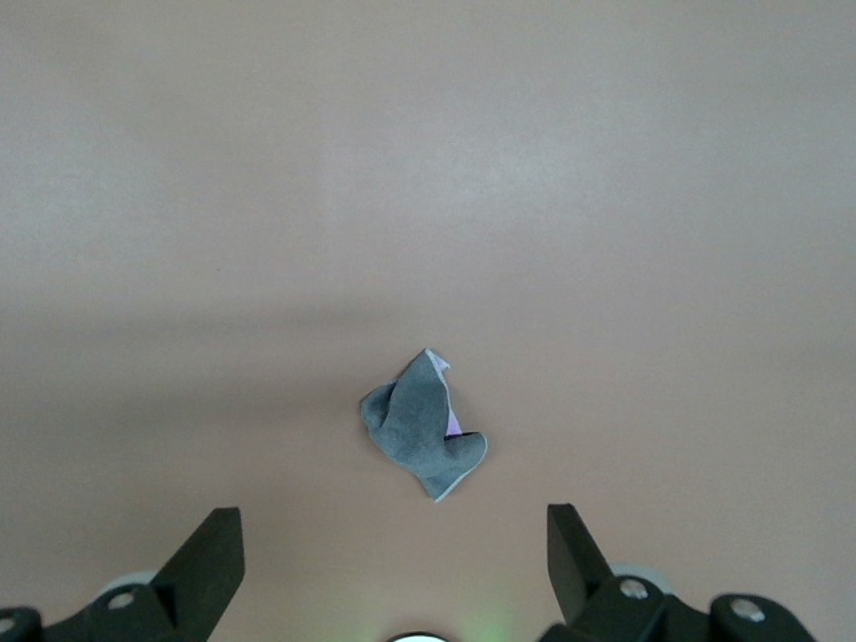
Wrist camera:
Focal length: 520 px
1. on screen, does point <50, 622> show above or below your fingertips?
Point <50, 622> appears below the fingertips in the frame.
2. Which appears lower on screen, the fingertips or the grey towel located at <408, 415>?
The fingertips are lower in the camera image.
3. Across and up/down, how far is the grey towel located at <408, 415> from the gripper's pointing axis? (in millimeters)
Move 11 mm left and 99 mm down.
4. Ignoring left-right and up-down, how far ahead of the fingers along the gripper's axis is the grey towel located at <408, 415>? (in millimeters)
Estimated 433 mm.
